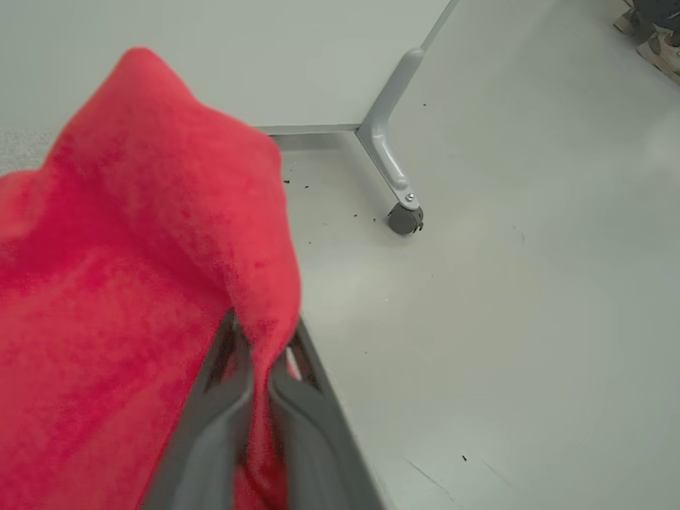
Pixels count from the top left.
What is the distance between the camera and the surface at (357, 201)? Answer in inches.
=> 36.4 inches
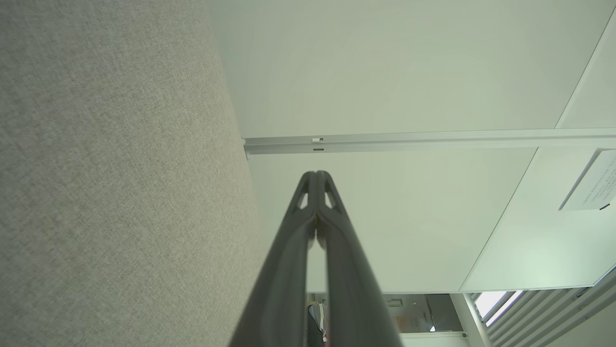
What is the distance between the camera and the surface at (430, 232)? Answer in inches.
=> 36.2 inches
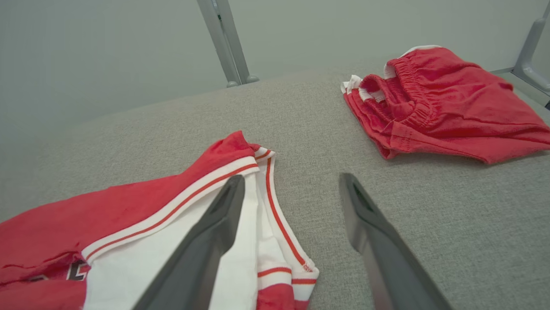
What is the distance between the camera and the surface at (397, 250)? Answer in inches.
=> 2.6 inches
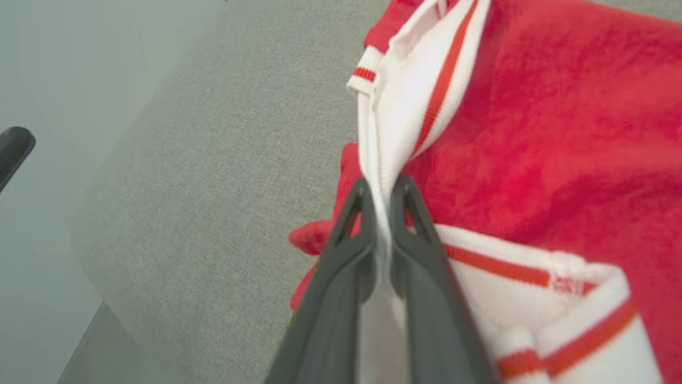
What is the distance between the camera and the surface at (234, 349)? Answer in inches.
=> 9.5 inches
